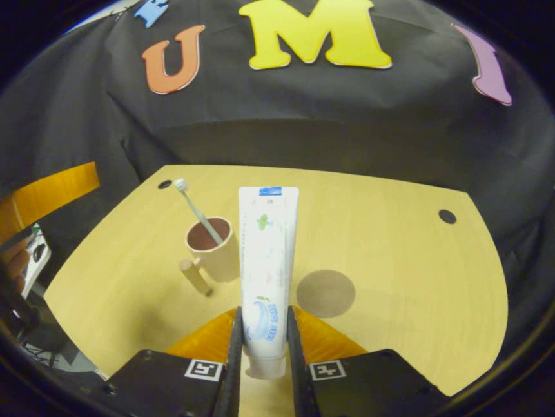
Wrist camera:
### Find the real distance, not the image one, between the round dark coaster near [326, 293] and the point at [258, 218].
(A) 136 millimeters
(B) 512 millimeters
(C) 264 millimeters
(C)

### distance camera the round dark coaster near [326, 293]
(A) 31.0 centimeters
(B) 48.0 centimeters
(A)

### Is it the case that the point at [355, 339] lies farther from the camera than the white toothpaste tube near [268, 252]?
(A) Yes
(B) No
(A)

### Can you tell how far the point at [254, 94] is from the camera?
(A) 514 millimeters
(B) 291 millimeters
(A)

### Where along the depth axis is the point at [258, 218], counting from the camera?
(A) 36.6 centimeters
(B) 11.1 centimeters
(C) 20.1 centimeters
(B)

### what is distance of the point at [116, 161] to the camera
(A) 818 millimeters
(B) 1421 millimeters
(A)

